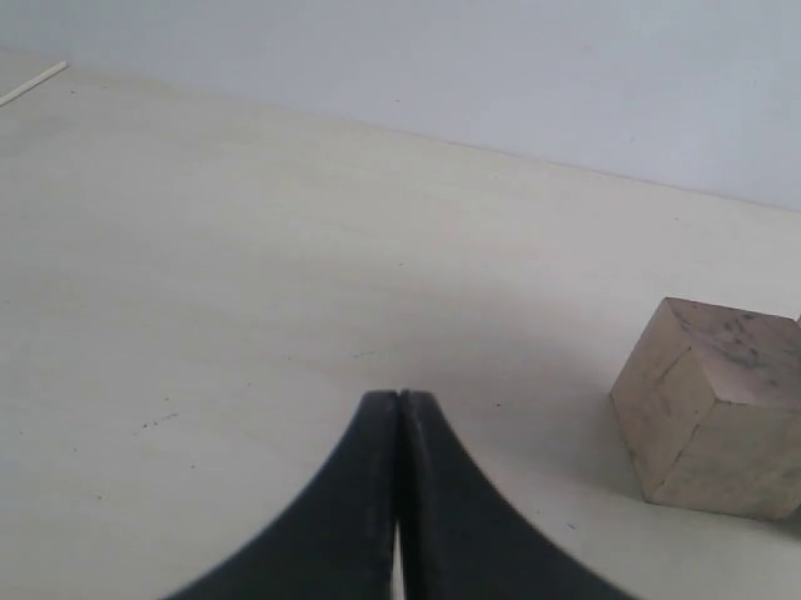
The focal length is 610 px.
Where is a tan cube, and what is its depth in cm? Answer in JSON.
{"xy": [707, 388], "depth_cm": 28.1}
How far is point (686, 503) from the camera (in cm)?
31.6
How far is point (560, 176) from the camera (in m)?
0.637
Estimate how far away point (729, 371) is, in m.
0.290
